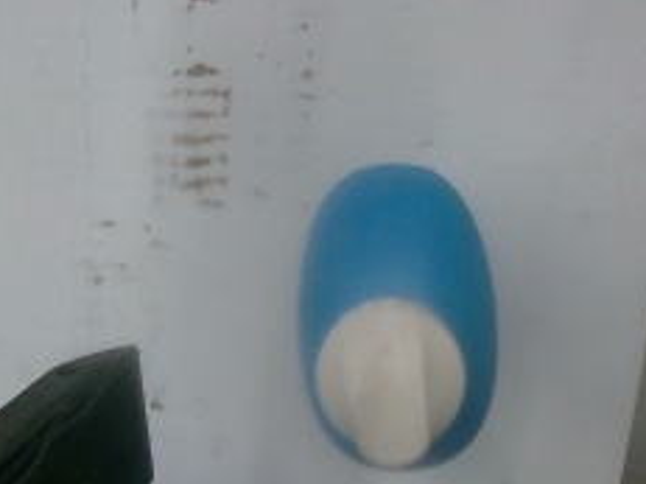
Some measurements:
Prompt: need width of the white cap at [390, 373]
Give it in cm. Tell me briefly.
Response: Looks like 3.2 centimetres.

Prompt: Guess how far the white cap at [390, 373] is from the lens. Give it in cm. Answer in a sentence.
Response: That's 12.5 centimetres.

